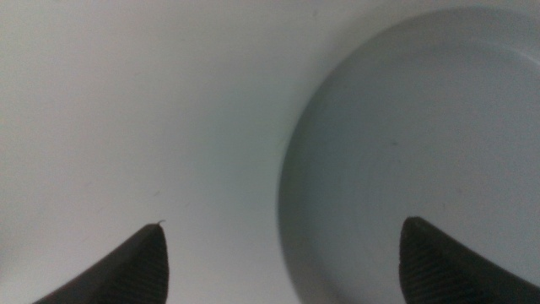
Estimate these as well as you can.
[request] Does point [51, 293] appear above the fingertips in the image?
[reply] no
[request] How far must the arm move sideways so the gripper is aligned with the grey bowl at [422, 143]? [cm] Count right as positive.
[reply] +7.3
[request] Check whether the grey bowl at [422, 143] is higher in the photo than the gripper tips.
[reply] yes
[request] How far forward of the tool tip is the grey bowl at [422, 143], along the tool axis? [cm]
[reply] 8.2
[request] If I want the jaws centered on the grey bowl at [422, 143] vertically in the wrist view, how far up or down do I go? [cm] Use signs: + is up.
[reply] +0.7
